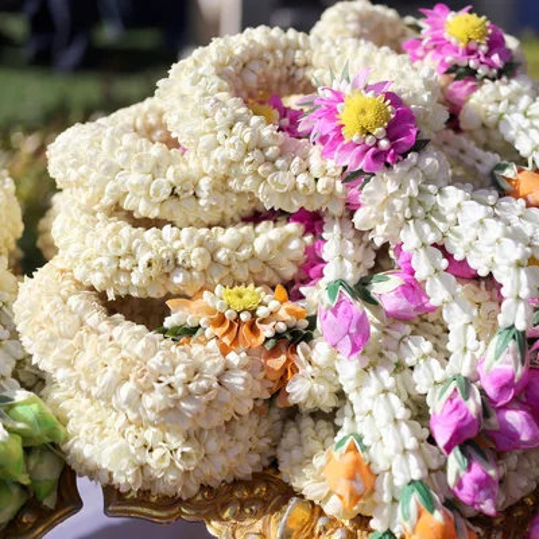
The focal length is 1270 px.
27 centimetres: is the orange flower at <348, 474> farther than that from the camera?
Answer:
Yes
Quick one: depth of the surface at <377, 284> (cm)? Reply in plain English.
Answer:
Depth: 57.5 centimetres.
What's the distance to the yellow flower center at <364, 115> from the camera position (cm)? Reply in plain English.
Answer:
Looks like 56.2 centimetres.
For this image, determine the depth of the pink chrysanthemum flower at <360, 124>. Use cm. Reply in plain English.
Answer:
Looks like 56.2 centimetres.
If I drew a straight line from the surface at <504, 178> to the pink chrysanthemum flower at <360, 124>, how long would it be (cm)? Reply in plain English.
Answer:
Roughly 9.1 centimetres in a straight line.
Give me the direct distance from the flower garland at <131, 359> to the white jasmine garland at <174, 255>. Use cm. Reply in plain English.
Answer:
Just about 5.7 centimetres.
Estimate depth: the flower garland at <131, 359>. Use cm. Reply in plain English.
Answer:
54.3 centimetres, roughly.
